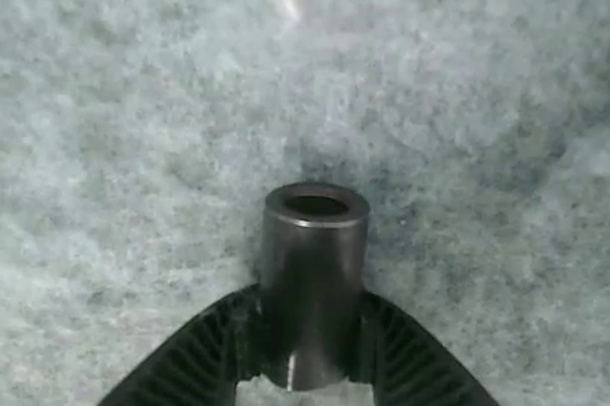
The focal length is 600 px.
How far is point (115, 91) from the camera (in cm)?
11.2
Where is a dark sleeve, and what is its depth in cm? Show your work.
Pixel: (312, 275)
Endpoints: (300, 390), (319, 182)
Size in the image = √((319 − 300)² + (390 − 182)²) = 209 px
Real size ≈ 3.9 cm
Depth = focal length × real size / size in the image = 600 × 3.9 / 209 = 11.2 cm
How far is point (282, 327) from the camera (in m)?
0.108
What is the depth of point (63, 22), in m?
0.108
